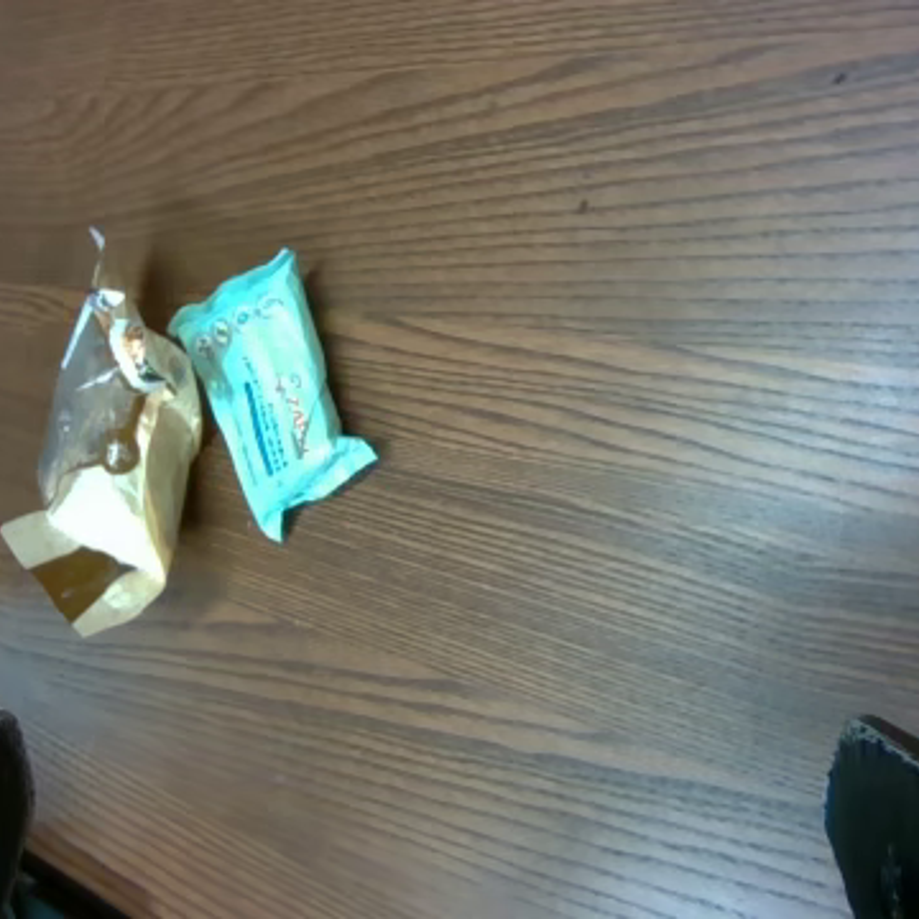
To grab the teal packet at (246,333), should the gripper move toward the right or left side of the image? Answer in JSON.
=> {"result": "left"}
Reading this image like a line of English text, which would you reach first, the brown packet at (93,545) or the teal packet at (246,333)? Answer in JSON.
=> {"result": "the brown packet"}
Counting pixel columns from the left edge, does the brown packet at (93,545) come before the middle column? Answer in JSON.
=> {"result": "yes"}
